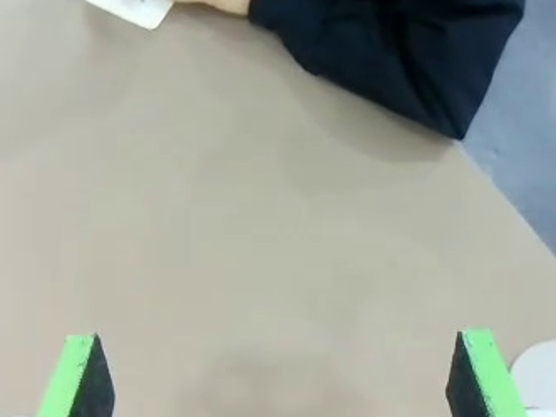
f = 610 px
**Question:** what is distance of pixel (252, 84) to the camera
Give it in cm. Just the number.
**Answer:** 67.5

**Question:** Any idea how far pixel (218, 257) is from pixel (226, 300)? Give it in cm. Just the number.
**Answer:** 4.5

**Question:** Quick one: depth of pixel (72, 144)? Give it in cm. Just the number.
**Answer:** 64.5

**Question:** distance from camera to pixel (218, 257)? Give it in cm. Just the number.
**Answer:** 61.9

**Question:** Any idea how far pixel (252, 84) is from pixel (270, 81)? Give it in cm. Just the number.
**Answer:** 2.1

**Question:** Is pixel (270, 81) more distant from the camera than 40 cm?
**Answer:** yes

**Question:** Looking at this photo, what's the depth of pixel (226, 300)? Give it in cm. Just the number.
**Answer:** 60.8

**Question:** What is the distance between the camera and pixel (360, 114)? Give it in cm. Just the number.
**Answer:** 67.1

